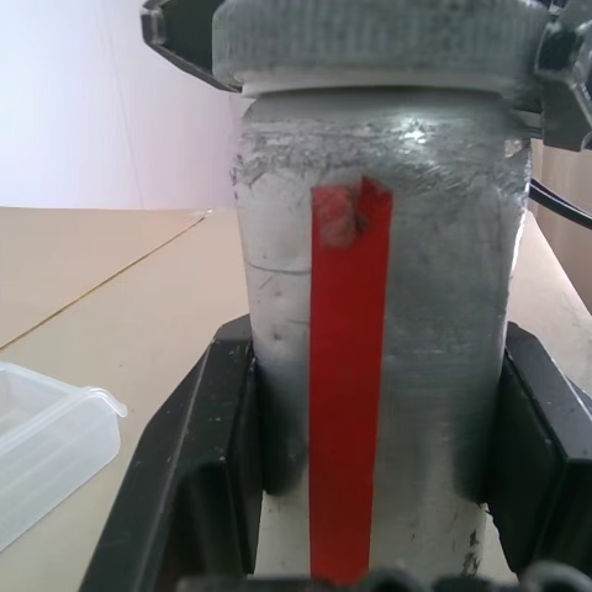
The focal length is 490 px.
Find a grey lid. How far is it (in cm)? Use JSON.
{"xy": [468, 43], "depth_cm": 5.5}
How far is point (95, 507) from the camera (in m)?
0.20
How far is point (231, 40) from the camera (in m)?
0.06
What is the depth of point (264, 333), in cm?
7.0
